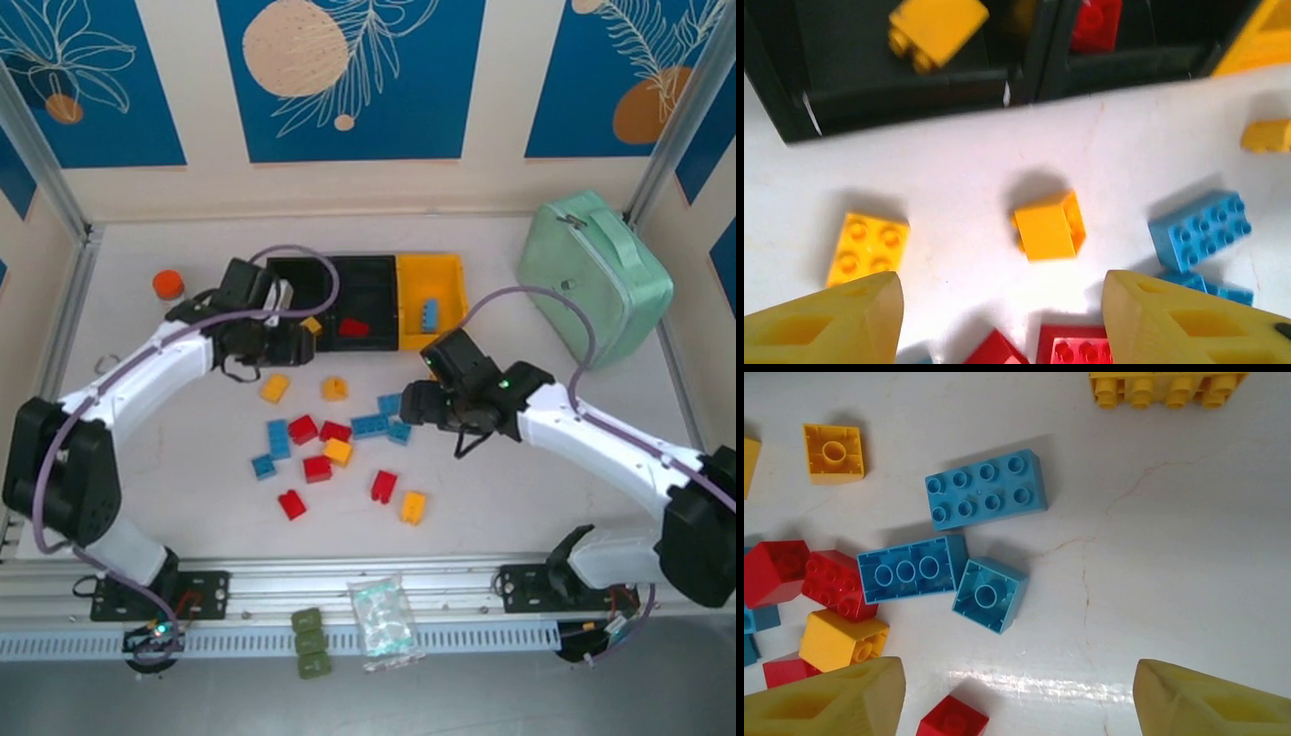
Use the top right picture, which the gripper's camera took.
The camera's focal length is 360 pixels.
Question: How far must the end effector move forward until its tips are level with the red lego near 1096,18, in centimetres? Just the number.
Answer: 15.5

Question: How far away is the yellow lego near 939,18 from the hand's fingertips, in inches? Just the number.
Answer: 5.2

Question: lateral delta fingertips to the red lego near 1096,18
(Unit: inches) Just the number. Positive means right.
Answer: 2.2

